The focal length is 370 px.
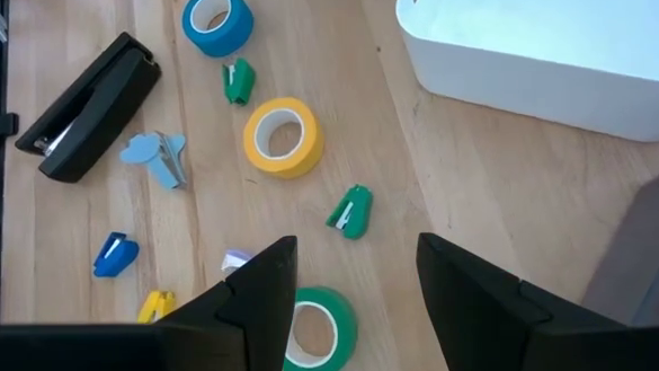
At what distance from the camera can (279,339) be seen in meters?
0.08

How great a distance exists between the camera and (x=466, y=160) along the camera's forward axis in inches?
10.56

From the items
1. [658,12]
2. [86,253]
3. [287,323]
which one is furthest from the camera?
[86,253]

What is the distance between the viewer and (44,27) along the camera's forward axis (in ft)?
1.40

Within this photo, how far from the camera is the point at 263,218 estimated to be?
0.30 metres

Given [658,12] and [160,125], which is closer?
[658,12]

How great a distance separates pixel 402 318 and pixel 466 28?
0.742ft

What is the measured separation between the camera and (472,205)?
260 millimetres

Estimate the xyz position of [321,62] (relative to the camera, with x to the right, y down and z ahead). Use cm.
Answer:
(-0.7, -10.7, 31.8)

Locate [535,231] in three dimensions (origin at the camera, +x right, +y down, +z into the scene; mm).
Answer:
(138, 31, 246)

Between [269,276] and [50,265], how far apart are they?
38.0 centimetres

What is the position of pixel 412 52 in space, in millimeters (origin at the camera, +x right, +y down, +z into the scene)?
(54, -86, 236)

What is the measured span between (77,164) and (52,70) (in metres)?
0.15

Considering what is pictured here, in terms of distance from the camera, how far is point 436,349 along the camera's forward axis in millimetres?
246

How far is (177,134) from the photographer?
0.34 m

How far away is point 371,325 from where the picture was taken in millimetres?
260

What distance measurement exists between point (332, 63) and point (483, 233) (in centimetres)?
18.3

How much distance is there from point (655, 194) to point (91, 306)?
0.43 m

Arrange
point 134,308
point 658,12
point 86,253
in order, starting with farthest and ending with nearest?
point 86,253 → point 134,308 → point 658,12

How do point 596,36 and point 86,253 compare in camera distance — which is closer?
point 596,36

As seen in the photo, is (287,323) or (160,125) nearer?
(287,323)

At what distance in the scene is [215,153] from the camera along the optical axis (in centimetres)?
32.5

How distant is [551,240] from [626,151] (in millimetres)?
77
